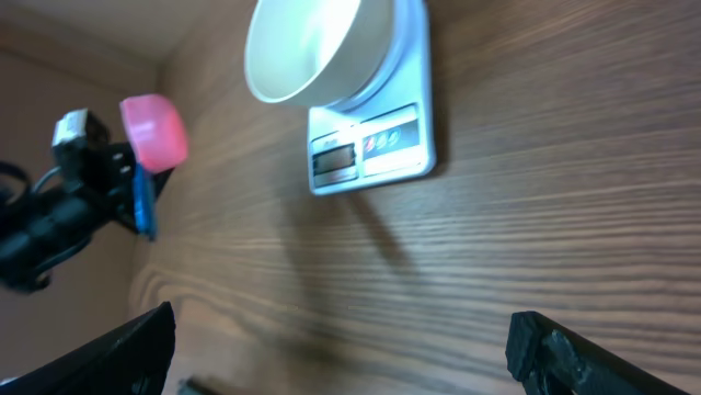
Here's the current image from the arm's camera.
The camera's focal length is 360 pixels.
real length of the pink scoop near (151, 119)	7.0 cm.
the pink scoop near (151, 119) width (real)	4.8 cm.
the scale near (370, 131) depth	34.0 cm.
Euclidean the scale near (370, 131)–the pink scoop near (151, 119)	20.1 cm.
